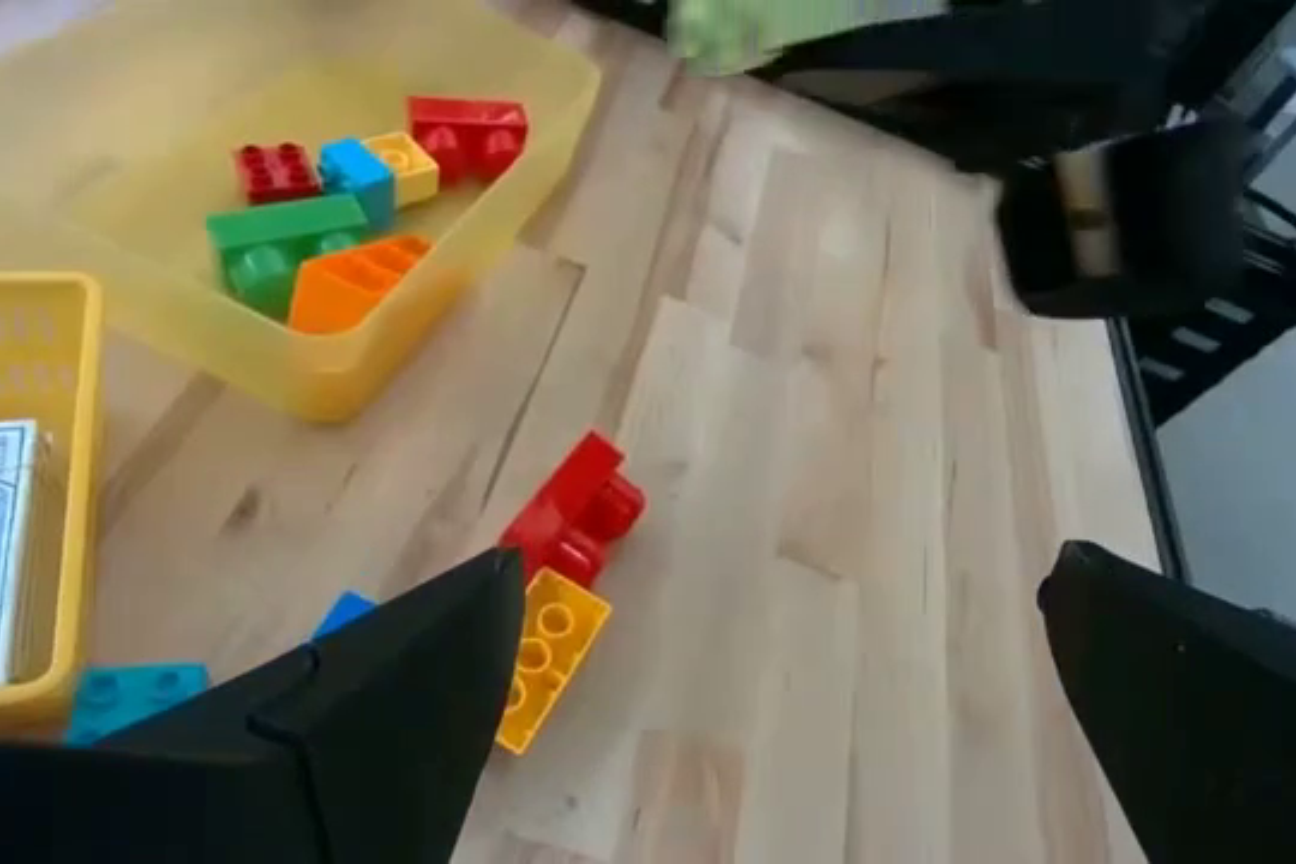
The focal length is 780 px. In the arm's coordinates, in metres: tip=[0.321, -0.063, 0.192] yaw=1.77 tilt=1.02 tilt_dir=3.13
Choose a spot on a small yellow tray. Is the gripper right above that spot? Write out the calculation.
Small yellow tray: at (20, 320)
Where the gripper would land: (552, 836)
Offset right in the image ≈ -0.211 m
Offset up in the image ≈ 0.146 m
Image right, in the arm's axes = (cos(yaw), sin(yaw)) = (cos(1.77), sin(1.77)) = (-0.198, 0.980)
Image up, in the arm's axes = (-sin(yaw), cos(yaw)) = (-0.980, -0.198)
Move = offset right × image right + offset up × image up = -0.211 × (-0.198, 0.980) + 0.146 × (-0.980, -0.198) = (-0.101, -0.236) m
Target = tip + move = (0.321, -0.063) + (-0.101, -0.236) = (0.220, -0.299) m
Length of the move = √((-0.101)² + (-0.236)²) = 0.257 m
Lined up (within 0.02 m)? 0.257 ≥ 0.02, so no
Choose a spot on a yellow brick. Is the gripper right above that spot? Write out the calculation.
Yellow brick: at (394, 145)
Where the gripper would land: (552, 836)
Offset right in the image ≈ -0.126 m
Offset up in the image ≈ 0.317 m
Image right, in the arm's axes = (cos(yaw), sin(yaw)) = (cos(1.77), sin(1.77)) = (-0.198, 0.980)
Image up, in the arm's axes = (-sin(yaw), cos(yaw)) = (-0.980, -0.198)
Move = offset right × image right + offset up × image up = -0.126 × (-0.198, 0.980) + 0.317 × (-0.980, -0.198) = (-0.286, -0.186) m
Target = tip + move = (0.321, -0.063) + (-0.286, -0.186) = (0.035, -0.249) m
Length of the move = √((-0.286)² + (-0.186)²) = 0.341 m
Lined up (within 0.02 m)? 0.341 ≥ 0.02, so no
